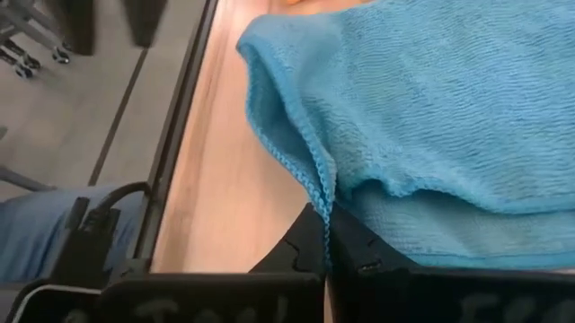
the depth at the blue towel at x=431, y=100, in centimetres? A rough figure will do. 13 cm
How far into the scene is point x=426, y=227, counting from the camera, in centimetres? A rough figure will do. 11 cm
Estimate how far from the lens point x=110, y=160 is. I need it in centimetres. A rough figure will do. 165 cm
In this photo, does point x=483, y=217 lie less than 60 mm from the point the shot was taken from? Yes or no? No
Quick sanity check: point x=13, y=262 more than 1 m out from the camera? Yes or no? No
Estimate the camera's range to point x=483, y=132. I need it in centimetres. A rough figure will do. 12 cm
